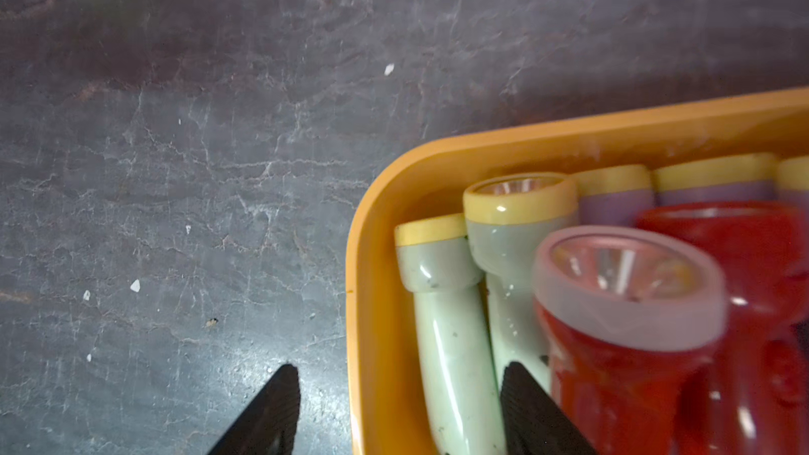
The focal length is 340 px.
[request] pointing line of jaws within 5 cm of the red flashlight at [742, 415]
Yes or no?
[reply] no
